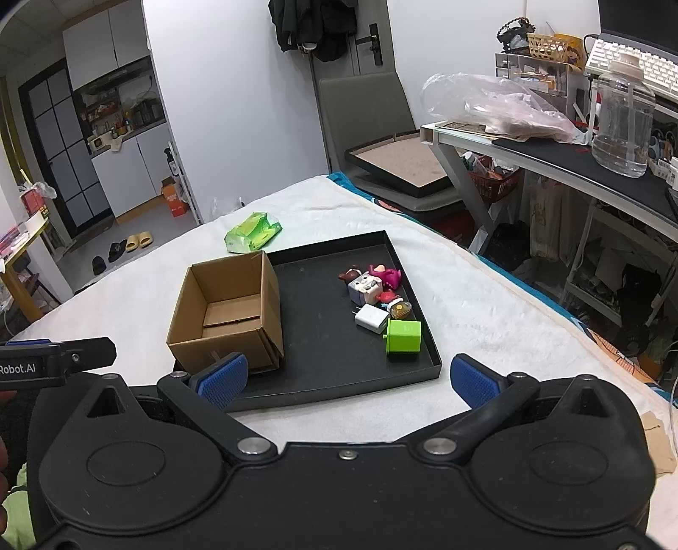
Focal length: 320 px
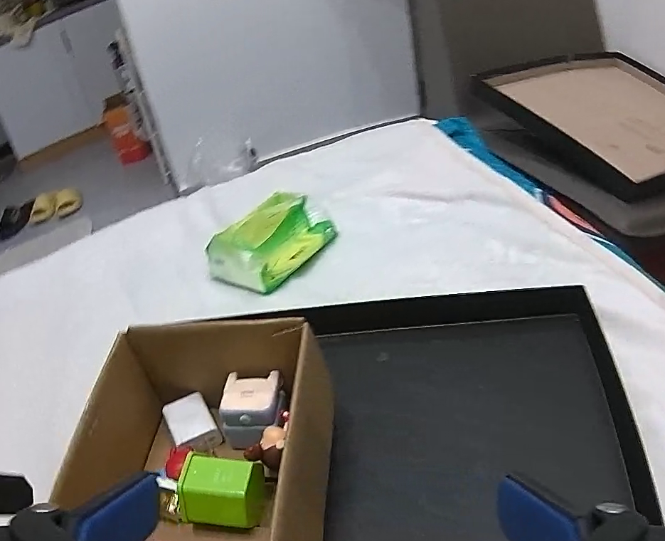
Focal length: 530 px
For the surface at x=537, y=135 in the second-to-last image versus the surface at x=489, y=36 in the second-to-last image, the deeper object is the surface at x=489, y=36 in the second-to-last image.
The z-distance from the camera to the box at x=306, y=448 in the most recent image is 308 mm.
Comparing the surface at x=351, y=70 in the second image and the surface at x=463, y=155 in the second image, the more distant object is the surface at x=351, y=70 in the second image.
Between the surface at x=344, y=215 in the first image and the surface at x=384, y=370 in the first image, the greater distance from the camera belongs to the surface at x=344, y=215 in the first image.
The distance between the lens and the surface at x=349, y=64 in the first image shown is 1335 mm.
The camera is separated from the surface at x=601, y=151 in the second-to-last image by 377 mm.
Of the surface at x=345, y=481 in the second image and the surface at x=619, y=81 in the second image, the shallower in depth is the surface at x=345, y=481 in the second image.
